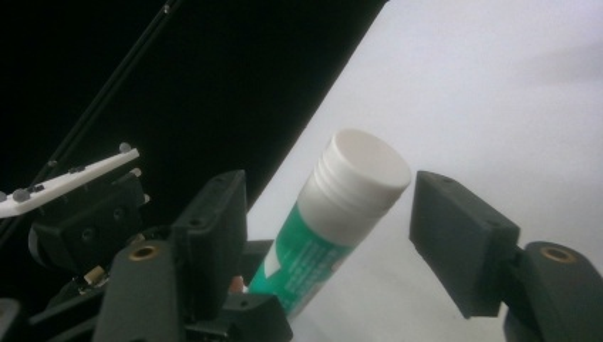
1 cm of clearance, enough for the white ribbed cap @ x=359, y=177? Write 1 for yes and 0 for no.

0

